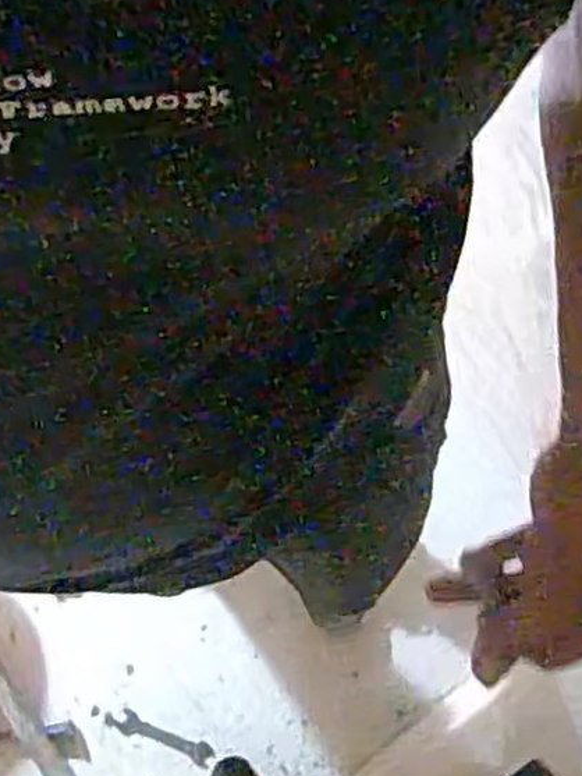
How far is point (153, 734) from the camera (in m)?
1.348
